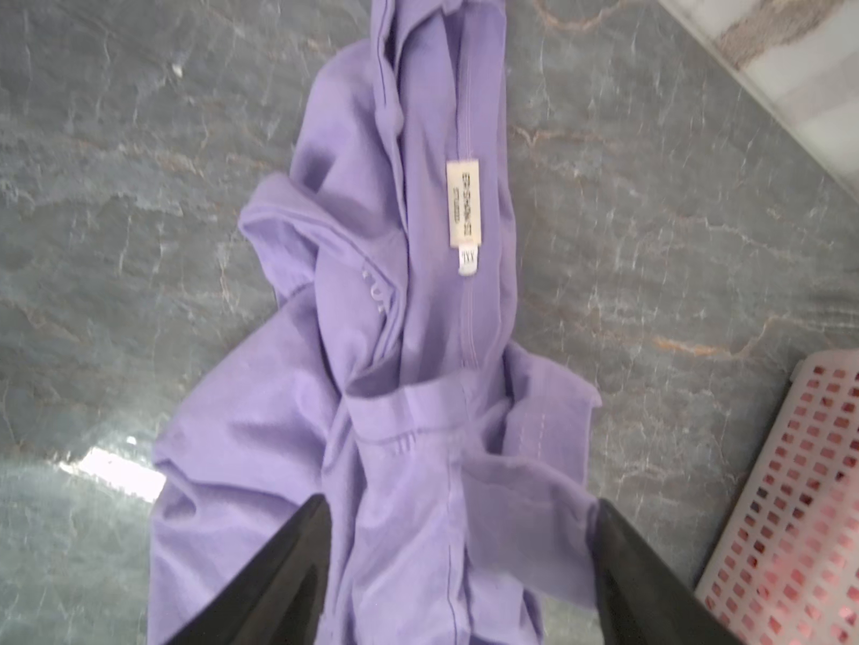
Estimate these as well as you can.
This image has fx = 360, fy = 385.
<question>aligned with the lavender fabric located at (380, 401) within 20mm? Return a boolean.</question>
<answer>false</answer>
<question>sideways move needed to align with the white perforated basket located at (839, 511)?</question>
<answer>231mm to the right</answer>
